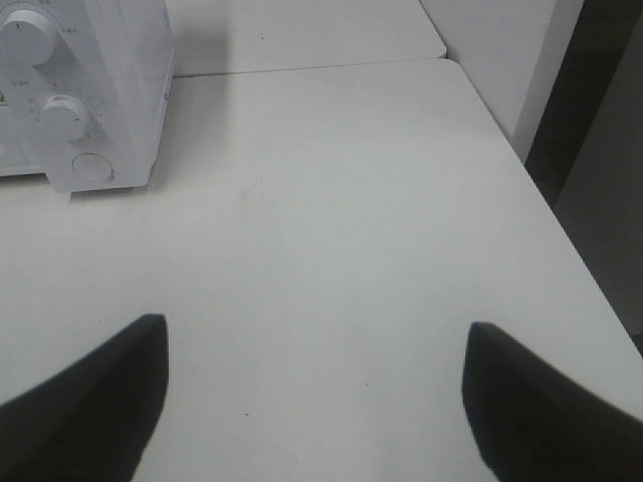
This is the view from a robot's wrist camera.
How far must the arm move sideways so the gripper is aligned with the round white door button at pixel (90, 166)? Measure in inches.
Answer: left by 8.5 in
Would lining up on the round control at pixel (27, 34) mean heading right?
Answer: no
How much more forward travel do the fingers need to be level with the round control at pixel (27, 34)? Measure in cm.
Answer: 31.0 cm
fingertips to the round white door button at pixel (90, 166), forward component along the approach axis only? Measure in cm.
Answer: 38.4 cm
